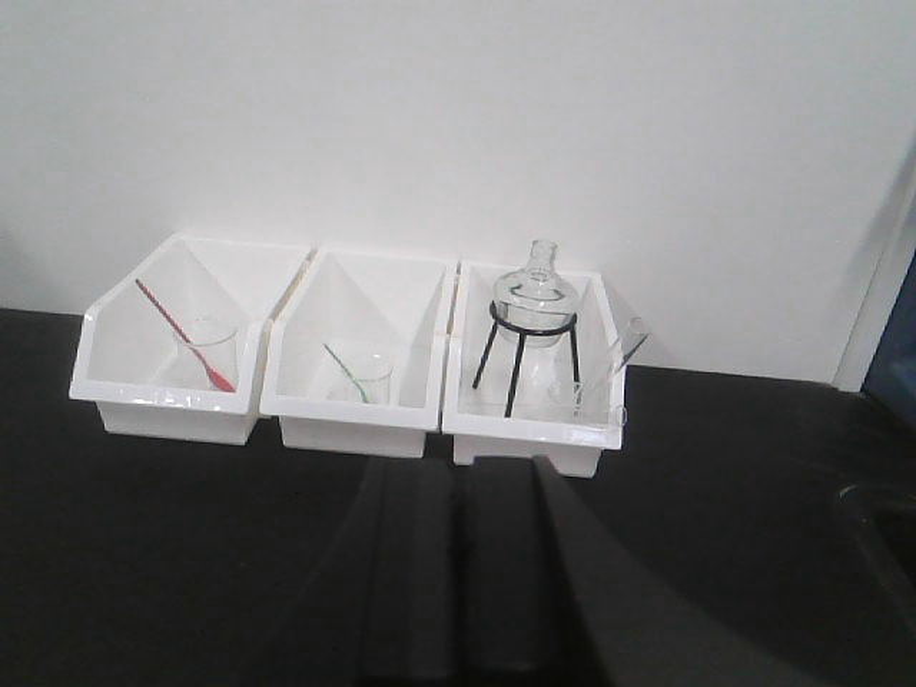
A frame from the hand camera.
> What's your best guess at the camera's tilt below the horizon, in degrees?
30°
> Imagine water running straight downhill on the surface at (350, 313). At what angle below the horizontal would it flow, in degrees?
79°
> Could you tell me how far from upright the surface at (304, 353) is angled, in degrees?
4°
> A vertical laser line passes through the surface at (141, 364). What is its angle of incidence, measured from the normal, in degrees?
80°
